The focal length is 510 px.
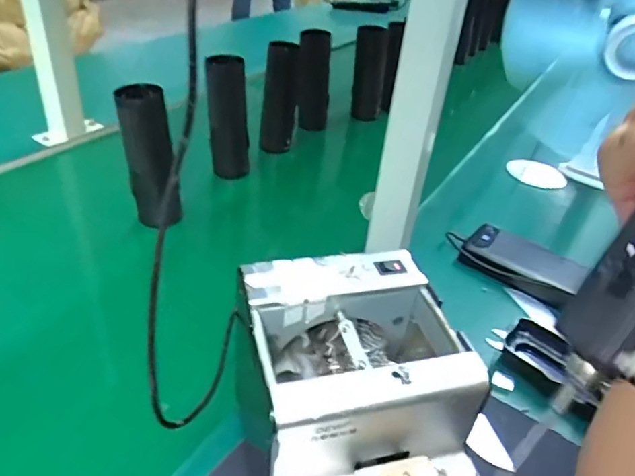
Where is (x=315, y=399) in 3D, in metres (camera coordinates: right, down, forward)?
(-0.001, 0.084, 0.268)

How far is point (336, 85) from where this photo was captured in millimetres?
1140

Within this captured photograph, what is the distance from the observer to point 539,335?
0.507 m

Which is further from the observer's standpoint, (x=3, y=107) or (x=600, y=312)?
(x=3, y=107)

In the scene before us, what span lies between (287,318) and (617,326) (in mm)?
210

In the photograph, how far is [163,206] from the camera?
0.627 metres

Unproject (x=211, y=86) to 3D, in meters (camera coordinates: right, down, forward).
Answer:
(-0.150, -0.215, 0.726)

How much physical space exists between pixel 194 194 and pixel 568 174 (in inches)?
25.47

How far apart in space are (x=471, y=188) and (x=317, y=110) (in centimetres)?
32.0

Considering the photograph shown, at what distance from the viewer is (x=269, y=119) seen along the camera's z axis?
2.731 feet

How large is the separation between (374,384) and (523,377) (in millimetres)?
261

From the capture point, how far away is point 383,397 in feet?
0.894

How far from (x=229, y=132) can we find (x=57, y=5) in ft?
0.964

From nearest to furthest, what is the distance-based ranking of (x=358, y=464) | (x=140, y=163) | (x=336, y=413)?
1. (x=336, y=413)
2. (x=358, y=464)
3. (x=140, y=163)

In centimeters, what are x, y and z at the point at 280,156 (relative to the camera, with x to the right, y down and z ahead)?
(-6.5, -14.2, 89.3)

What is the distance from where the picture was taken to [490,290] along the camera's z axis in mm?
594

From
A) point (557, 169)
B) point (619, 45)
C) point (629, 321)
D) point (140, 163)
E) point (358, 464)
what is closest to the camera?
point (629, 321)

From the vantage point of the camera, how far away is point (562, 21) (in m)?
0.812

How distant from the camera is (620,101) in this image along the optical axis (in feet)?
2.744

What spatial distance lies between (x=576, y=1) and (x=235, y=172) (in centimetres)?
54.9

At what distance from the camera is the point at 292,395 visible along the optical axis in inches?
10.49

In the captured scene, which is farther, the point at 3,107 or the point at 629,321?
the point at 3,107

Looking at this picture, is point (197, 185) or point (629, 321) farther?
point (197, 185)
